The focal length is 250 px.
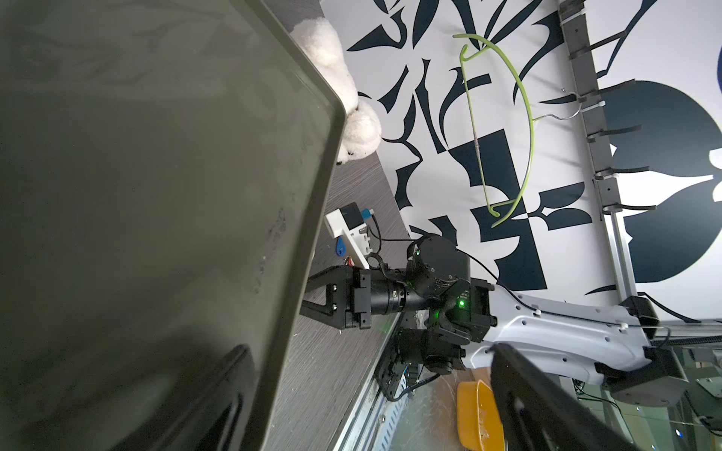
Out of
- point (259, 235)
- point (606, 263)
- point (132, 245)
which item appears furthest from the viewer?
point (606, 263)

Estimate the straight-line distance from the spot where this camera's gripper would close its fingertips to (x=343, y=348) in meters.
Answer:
0.376

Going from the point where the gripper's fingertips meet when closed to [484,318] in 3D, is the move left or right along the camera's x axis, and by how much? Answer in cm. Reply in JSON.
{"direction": "right", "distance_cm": 15.4}

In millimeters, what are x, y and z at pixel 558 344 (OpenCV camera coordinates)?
(245, 154, 323)

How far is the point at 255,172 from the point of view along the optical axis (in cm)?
12.3

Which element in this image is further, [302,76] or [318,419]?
[318,419]

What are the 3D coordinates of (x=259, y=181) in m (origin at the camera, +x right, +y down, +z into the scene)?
(-0.053, -0.016, 0.124)

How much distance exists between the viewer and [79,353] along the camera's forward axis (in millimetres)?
69

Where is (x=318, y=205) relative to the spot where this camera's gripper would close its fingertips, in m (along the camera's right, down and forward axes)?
(-0.030, -0.057, 0.055)

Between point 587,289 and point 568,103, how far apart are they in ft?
1.444

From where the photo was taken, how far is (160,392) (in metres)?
0.080

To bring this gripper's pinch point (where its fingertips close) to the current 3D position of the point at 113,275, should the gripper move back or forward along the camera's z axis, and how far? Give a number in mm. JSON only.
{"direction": "back", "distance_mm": 20}

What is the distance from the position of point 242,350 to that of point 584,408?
0.343ft

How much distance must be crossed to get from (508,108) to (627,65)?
196 millimetres

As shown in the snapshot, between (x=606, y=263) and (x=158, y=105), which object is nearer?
(x=158, y=105)

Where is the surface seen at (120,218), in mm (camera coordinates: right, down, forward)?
(-78, 0, 80)

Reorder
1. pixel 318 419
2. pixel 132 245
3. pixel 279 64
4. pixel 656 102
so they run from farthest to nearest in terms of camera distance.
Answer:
1. pixel 656 102
2. pixel 318 419
3. pixel 279 64
4. pixel 132 245

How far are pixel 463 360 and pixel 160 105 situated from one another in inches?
20.10

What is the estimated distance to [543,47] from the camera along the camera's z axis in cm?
51.0

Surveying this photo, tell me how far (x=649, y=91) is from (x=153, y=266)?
2.390 ft

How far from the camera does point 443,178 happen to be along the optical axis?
703mm

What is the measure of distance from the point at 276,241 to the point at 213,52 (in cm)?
8.7

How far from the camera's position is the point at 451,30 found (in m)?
0.569

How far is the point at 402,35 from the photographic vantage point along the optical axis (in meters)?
0.617

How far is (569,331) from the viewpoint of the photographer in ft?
1.043

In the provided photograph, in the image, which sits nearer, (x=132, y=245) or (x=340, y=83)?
(x=132, y=245)

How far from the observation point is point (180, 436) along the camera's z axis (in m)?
0.063
